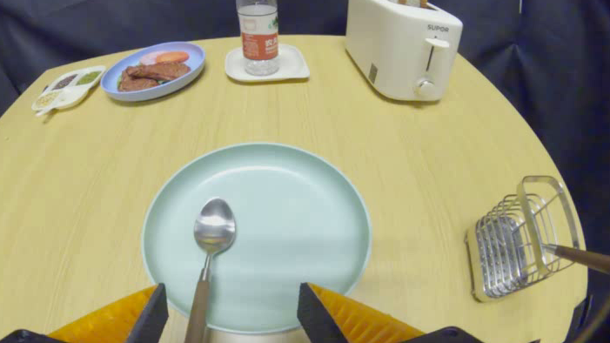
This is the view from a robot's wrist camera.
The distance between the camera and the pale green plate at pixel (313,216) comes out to 26.5 centimetres.
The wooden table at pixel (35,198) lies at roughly 23.5 centimetres from the camera.
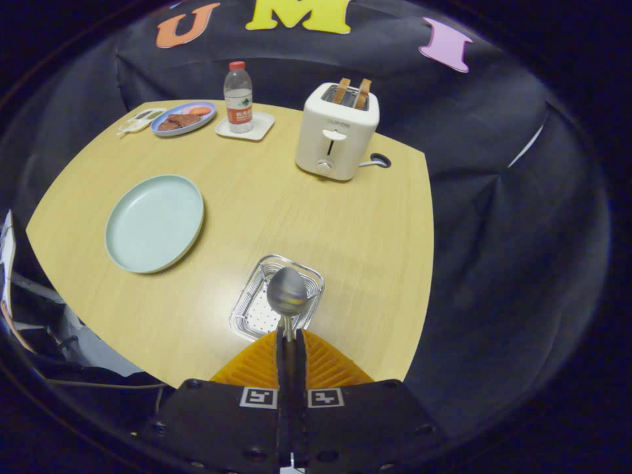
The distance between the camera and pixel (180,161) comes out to 37.2 centimetres.
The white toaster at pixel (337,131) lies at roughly 29.5 centimetres from the camera.
